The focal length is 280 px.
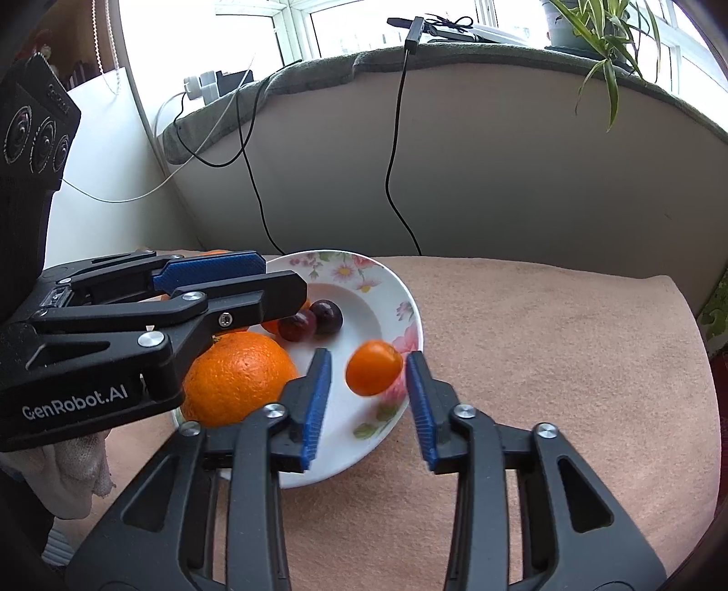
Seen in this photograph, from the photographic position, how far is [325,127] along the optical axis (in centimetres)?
31.5

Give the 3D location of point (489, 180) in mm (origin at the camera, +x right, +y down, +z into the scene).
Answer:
(153, -132, 303)

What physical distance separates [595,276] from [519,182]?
0.159 metres

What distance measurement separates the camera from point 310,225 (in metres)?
0.433

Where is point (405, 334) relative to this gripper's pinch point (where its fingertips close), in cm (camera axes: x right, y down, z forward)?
(2.1, -1.0, 2.7)

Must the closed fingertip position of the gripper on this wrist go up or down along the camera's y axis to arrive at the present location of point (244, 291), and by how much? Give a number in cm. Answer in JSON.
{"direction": "up", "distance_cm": 3.5}

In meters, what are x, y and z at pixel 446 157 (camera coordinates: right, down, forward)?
(0.097, -0.156, 0.302)

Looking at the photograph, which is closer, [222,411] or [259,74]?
[222,411]

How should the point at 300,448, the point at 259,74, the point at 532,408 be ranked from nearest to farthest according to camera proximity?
the point at 300,448
the point at 532,408
the point at 259,74

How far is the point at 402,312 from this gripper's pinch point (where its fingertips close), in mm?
48

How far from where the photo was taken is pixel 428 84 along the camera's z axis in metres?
0.246

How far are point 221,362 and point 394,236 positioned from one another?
325mm

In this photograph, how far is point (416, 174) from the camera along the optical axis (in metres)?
0.329

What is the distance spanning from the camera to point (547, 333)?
0.163 m

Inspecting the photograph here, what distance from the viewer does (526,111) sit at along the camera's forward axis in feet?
0.752

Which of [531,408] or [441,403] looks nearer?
[441,403]

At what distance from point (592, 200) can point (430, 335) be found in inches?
11.93

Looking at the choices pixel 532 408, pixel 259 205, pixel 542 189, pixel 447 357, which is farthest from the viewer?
pixel 259 205

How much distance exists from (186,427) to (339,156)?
349mm

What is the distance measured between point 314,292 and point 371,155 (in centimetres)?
20.9

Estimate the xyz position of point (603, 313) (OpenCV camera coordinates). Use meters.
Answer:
(0.185, 0.021, 0.159)

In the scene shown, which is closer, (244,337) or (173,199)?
(244,337)

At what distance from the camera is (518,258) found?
36.4cm

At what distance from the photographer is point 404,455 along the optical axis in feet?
0.430

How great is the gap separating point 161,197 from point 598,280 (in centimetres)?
72.5

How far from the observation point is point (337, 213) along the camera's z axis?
1.322 ft

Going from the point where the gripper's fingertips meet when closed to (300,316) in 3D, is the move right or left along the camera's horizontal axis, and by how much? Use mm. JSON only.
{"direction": "left", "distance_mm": 43}
